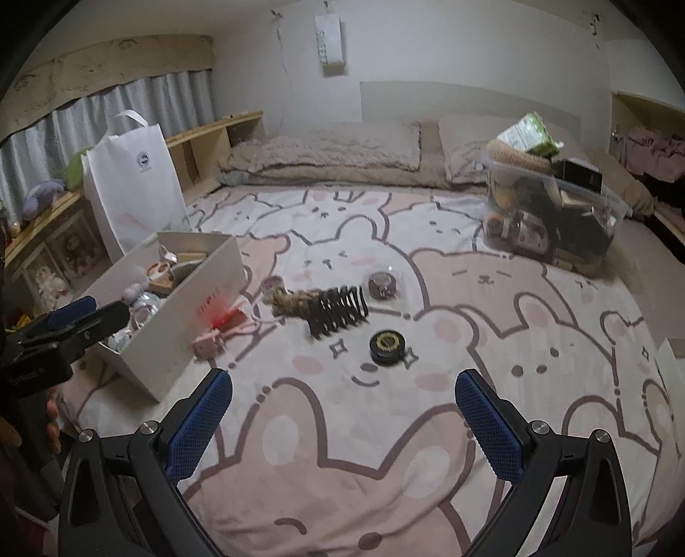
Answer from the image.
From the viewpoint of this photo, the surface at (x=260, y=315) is 17 inches away.
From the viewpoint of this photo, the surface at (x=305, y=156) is 35 inches away.
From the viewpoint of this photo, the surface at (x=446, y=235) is 23 inches away.
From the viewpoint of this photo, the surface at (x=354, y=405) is 12 inches away.
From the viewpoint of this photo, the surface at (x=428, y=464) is 9 inches away.
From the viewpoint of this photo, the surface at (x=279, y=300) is 17 inches away.
